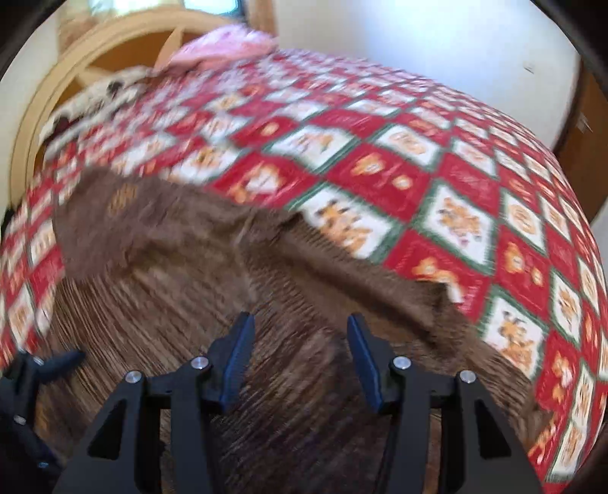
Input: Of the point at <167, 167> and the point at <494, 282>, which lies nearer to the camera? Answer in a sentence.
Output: The point at <494, 282> is in front.
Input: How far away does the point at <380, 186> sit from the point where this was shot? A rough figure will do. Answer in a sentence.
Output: That's 21 centimeters.
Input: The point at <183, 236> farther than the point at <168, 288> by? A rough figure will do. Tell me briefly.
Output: 2 centimeters more distance.
